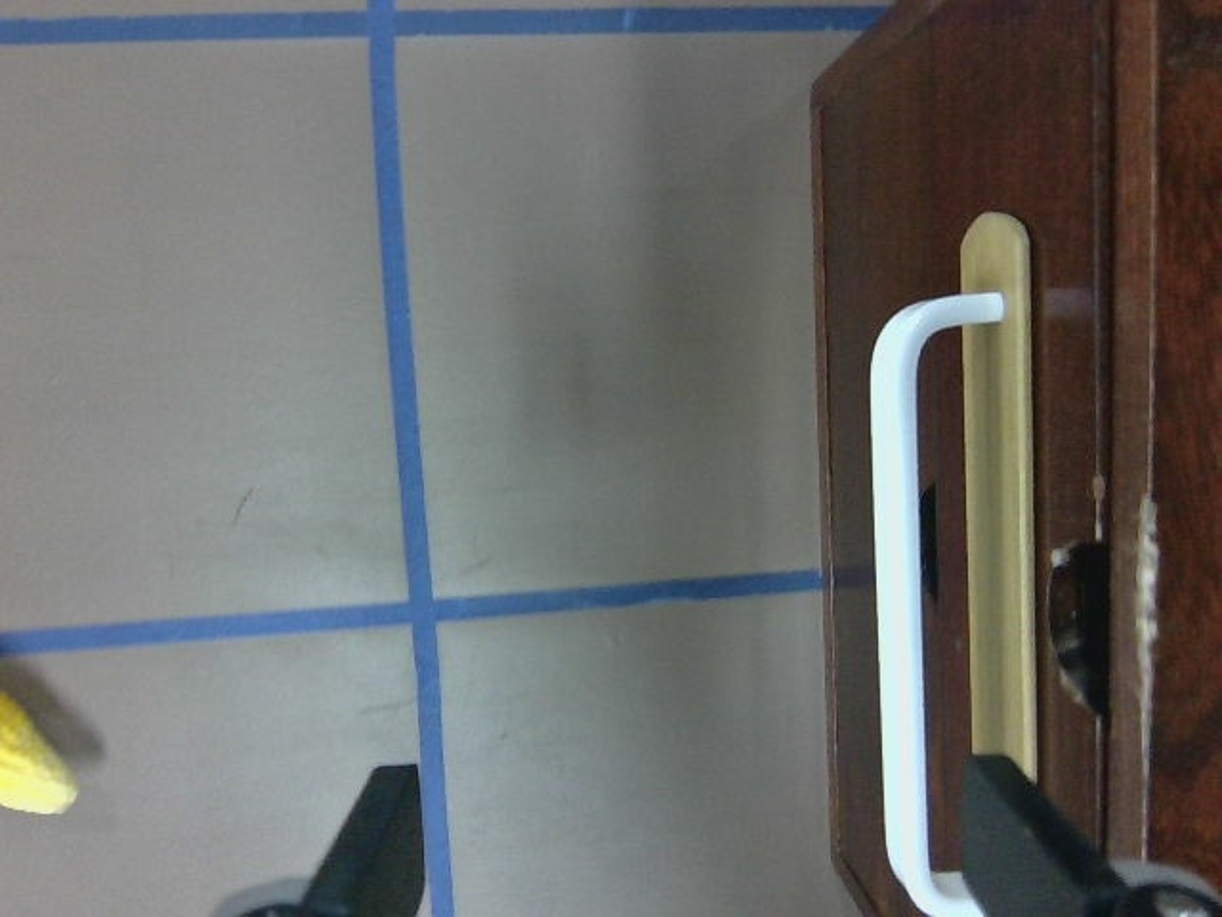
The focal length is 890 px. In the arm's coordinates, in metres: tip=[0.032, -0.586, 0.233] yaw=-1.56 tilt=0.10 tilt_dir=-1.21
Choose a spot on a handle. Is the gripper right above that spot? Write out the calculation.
Handle: at (905, 686)
Spot straight below the gripper: (597, 554)
Offset right in the picture: about 0.071 m
Offset up in the picture: about -0.010 m
Picture right, in the arm's axes = (cos(yaw), sin(yaw)) = (cos(-1.56), sin(-1.56)) = (0.011, -1.000)
Picture up, in the arm's axes = (-sin(yaw), cos(yaw)) = (1.000, 0.011)
Move = offset right * picture right + offset up * picture up = 0.071 * (0.011, -1.000) + (-0.010) * (1.000, 0.011) = (-0.009, -0.071) m
New position = tip + move = (0.032, -0.586) + (-0.009, -0.071) = (0.023, -0.657) m
Distance to move = sqrt((-0.009)^2 + (-0.071)^2) = 0.072 m
Lined up (within 0.02 m)? 0.072 >= 0.02, so no
